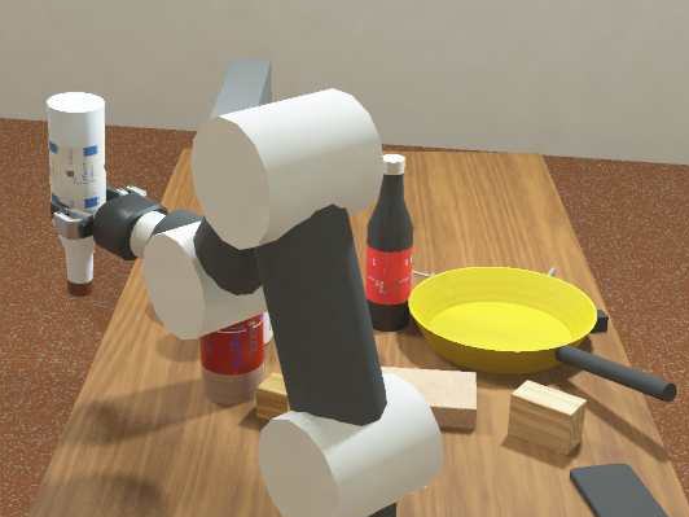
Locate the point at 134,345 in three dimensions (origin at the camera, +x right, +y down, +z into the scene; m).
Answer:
(-0.272, 0.112, 1.470)

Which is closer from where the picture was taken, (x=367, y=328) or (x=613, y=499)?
(x=367, y=328)

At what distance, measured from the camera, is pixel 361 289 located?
0.959m

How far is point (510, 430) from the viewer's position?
1295 millimetres

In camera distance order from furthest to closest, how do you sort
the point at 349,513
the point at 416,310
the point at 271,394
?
the point at 416,310
the point at 271,394
the point at 349,513

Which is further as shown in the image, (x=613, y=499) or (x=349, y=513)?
(x=613, y=499)

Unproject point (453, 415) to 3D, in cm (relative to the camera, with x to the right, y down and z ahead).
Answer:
(12.4, 17.7, 130.1)

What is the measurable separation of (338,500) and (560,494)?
14.26 inches

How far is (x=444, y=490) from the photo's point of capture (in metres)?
1.200

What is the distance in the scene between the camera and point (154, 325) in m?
1.520

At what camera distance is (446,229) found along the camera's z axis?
1.829m

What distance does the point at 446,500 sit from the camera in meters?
1.184

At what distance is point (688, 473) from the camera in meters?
2.719

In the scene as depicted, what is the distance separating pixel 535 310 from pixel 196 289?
630mm

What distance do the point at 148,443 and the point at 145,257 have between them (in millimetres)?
242

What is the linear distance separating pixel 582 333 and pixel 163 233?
613mm

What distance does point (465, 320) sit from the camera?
153.9cm

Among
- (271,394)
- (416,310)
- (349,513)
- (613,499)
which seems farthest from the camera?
(416,310)

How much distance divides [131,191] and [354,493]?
0.504 metres

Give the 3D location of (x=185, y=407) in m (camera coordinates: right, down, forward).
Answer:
(-0.186, 0.175, 1.337)

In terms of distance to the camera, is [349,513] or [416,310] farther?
[416,310]

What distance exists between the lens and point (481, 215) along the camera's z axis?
1.884 metres

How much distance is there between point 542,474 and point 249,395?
0.351m
